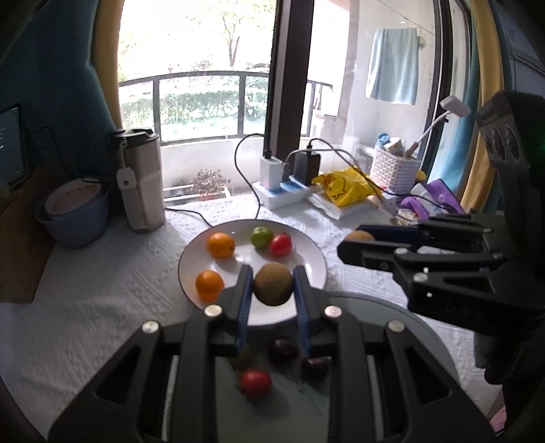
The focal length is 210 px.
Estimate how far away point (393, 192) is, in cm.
41.0
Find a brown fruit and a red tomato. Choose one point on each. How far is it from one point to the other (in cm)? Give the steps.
Brown fruit: at (273, 282), depth ≈ 10.9 cm
Red tomato: at (281, 246), depth ≈ 26.8 cm
Difference in the image plane ≈ 1.2 cm
Depth difference = 26.8 - 10.9 = 15.9 cm
Straight-line distance = √(difference in the image plane² + depth difference²) = √(1.2² + 15.9²) = 15.9 cm
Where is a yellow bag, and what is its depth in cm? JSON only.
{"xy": [345, 188], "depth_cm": 36.7}
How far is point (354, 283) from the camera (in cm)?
25.6
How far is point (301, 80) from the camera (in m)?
0.39
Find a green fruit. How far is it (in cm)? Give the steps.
Location: (262, 235)
Edge pixels: (255, 247), (267, 227)
Apparent span = √((267 - 255)² + (247 - 227)²) = 23 px
Real span ≈ 3.2 cm
Distance = focal length × real span / apparent span = 210 × 3.2 / 23 = 29.2 cm
